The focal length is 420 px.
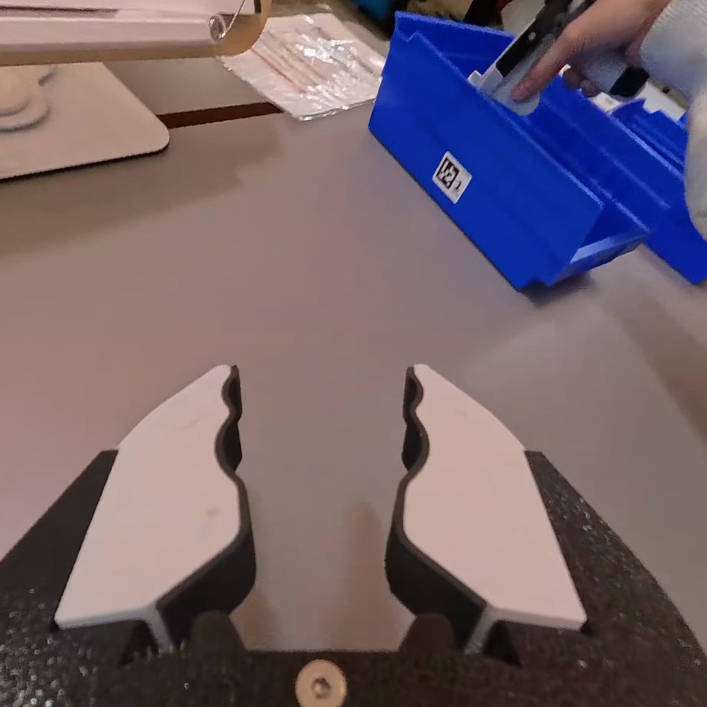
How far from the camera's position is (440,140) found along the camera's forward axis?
1.479 ft

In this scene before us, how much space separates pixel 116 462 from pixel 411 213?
417 mm

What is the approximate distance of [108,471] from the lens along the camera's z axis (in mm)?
79

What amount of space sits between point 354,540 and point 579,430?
227 millimetres

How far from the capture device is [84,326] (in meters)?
0.239

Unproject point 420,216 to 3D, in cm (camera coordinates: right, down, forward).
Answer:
(6.6, -13.6, 45.5)

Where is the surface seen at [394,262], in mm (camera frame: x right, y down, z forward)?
(35, -79, 391)

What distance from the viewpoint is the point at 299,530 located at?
216mm

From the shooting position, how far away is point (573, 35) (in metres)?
0.404

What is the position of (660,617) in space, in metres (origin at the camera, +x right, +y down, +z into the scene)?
(0.044, 0.039, 0.059)

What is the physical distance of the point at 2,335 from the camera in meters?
0.217

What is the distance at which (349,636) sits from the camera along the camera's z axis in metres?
0.193

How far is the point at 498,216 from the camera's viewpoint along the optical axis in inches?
16.81

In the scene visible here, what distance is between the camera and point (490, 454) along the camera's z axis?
8.9 cm

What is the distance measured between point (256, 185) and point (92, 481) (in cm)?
35.0

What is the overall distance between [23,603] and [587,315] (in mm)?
509
